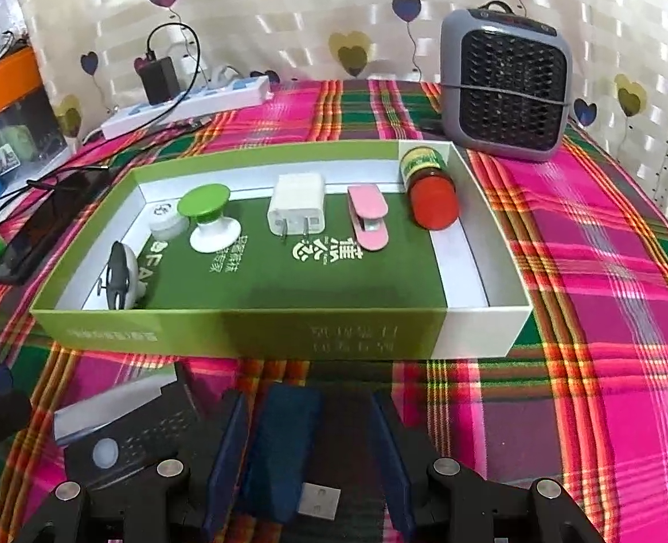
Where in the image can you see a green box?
(250,331)

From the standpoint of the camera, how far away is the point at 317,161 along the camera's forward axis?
23.5cm

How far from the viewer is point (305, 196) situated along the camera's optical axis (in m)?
0.20

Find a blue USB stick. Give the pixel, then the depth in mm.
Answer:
[287,452], 109 mm

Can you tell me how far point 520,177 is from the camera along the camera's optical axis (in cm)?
25.3

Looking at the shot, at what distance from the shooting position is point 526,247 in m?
0.20

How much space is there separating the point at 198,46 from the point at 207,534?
58.4 centimetres

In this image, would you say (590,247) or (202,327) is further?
(590,247)

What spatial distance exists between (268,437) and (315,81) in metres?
0.51

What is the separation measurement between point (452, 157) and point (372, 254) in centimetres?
9.2

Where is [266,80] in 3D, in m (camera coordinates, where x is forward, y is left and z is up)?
(0.438, 0.087, 0.271)

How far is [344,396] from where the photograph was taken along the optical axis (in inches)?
5.42

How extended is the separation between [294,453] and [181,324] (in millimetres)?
68

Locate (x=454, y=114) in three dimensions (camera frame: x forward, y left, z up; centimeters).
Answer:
(26.5, -10.3, 13.4)

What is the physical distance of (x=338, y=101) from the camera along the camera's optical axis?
40.4 cm

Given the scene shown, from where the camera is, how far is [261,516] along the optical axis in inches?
3.66

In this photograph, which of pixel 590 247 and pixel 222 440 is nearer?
pixel 222 440

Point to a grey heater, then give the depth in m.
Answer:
(505,84), 0.233 m

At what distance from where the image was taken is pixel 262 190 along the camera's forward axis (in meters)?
0.25
